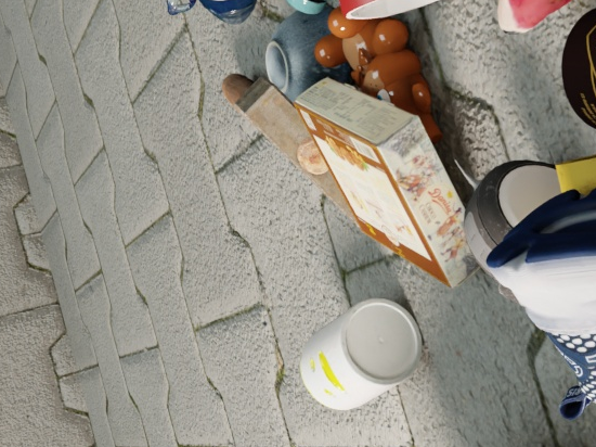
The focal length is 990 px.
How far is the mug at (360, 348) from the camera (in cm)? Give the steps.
Endpoints: (305, 387), (416, 321)
Actual size ~ 11.9 cm
Size in pixels = sqrt((416 - 305)**2 + (387 - 321)**2) = 129 px
Depth = focal length * actual size / size in pixels = 990 * 11.9 / 129 = 91.3 cm
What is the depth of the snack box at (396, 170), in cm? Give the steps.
Endpoints: (341, 83), (449, 286)
Actual size ~ 18.2 cm
Size in pixels = sqrt((449 - 341)**2 + (286 - 83)**2) = 230 px
Depth = focal length * actual size / size in pixels = 990 * 18.2 / 230 = 78.3 cm
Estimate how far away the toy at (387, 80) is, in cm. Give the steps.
Endpoints: (314, 48), (442, 137)
Actual size ~ 12.5 cm
Size in pixels = sqrt((442 - 314)**2 + (137 - 48)**2) = 156 px
Depth = focal length * actual size / size in pixels = 990 * 12.5 / 156 = 79.3 cm
